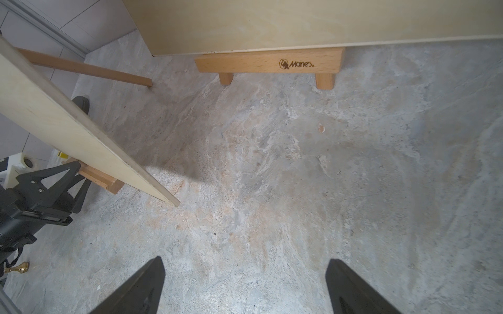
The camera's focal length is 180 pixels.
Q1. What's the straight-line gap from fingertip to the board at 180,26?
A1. Approximately 0.30 metres.

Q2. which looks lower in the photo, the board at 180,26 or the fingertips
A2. The fingertips.

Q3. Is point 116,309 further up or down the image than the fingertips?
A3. Down.

